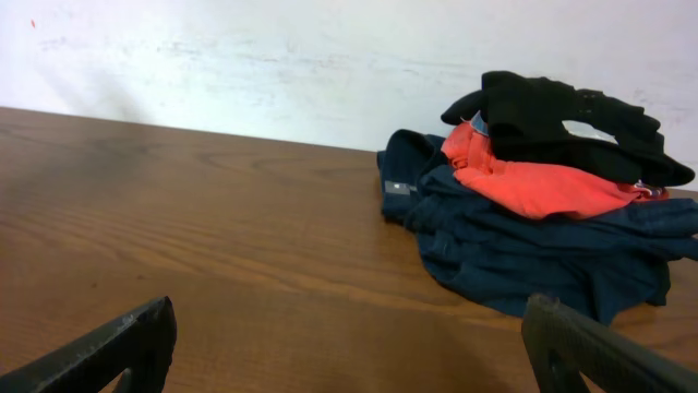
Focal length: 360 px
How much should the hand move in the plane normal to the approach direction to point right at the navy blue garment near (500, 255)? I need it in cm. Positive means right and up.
[14.8, -12.5]
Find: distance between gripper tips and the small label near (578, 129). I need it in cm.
36.1
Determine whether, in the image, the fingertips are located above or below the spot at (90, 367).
above
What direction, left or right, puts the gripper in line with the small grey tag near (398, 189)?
right
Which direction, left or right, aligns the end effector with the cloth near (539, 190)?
right
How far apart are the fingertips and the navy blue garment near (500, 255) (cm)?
29.1
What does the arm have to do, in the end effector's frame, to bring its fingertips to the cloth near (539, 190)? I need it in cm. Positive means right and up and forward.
[17.8, -6.0, 22.8]
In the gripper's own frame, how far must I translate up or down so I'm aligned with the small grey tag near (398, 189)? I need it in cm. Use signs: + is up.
-9.9
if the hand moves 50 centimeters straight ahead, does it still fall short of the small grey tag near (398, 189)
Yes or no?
no
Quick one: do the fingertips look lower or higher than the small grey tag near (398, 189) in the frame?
lower
